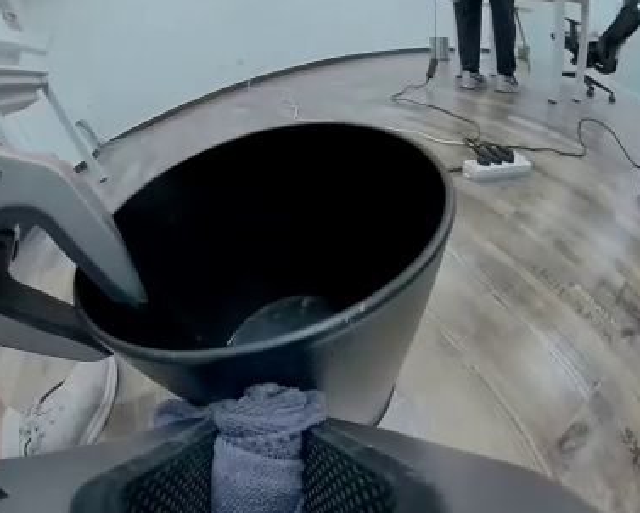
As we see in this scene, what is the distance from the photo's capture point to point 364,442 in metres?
0.07

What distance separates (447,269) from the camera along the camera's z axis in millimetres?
413

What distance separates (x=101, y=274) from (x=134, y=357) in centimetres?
5.6

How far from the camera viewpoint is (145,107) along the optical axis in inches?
96.52

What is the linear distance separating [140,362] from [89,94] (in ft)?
12.24

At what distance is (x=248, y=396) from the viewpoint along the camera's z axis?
9.1cm

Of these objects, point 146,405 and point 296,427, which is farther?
point 146,405

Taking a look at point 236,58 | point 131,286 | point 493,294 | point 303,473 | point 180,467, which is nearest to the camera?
point 180,467

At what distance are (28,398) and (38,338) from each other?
0.51 meters

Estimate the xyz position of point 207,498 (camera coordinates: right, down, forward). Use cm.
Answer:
(-4.1, 9.9, 7.1)

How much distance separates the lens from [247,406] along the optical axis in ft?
0.29

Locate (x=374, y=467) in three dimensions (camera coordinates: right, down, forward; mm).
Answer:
(18, 58, 59)

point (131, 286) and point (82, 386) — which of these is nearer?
point (131, 286)

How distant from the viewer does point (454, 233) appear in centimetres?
47.5

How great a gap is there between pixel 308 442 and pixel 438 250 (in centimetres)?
8.8

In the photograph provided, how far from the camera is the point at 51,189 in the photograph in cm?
7.7

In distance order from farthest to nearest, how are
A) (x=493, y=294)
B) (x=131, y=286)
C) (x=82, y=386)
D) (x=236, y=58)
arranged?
(x=236, y=58) > (x=493, y=294) > (x=82, y=386) > (x=131, y=286)

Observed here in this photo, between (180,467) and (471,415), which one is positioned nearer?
(180,467)

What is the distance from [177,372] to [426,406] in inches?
11.24

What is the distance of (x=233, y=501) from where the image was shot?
0.07 m

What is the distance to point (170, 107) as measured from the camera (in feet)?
8.56

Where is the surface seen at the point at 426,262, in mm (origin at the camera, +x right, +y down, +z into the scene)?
(38, 2, 93)

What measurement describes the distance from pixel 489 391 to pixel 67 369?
68.4cm
